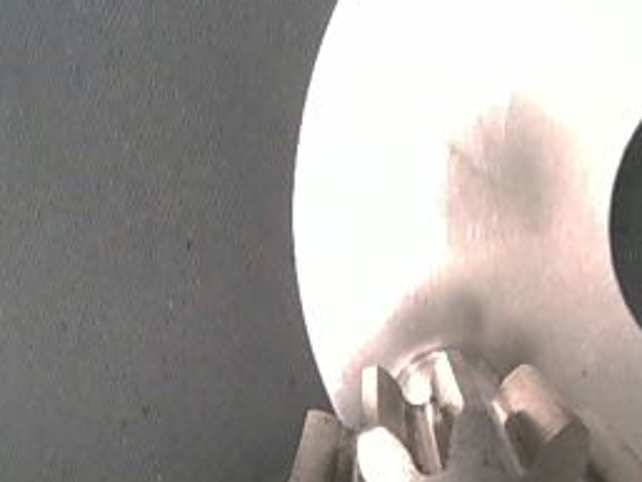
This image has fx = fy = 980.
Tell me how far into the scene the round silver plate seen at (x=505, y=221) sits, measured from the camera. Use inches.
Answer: The round silver plate seen at (x=505, y=221) sits about 5.4 inches away.
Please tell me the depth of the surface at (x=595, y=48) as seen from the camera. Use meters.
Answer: 0.134 meters, roughly.
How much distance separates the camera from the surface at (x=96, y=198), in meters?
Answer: Roughly 0.143 meters.
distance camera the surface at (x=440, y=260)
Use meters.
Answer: Estimated at 0.137 meters.
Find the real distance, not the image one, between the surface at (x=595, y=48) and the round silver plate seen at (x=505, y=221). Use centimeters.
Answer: Around 2.6 centimeters, point to point.
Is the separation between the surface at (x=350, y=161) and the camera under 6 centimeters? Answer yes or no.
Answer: No
